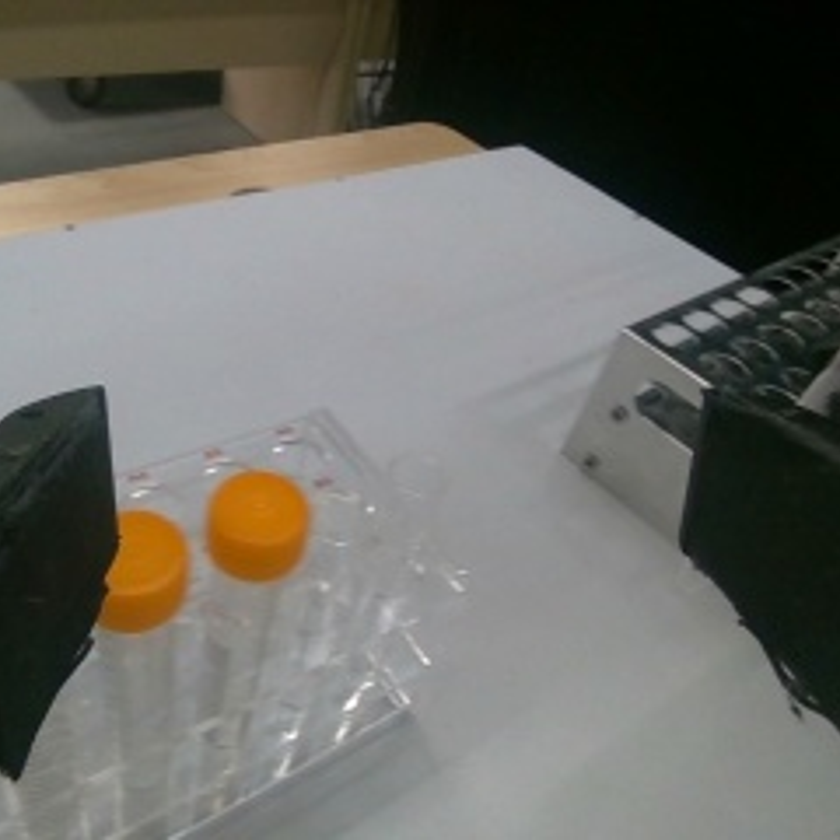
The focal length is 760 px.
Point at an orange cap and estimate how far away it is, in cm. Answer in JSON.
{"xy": [145, 579], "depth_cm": 13.4}
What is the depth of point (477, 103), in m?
1.360
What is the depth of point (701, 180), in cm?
102.1
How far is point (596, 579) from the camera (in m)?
0.307
